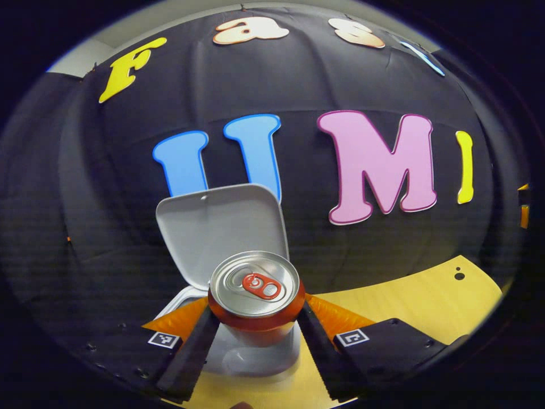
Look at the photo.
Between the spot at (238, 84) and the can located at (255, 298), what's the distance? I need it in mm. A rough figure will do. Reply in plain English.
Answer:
roughly 486 millimetres
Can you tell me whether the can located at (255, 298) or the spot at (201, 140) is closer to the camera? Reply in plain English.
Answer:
Looks like the can located at (255, 298).
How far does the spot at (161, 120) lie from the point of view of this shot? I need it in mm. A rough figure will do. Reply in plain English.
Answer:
380 millimetres.
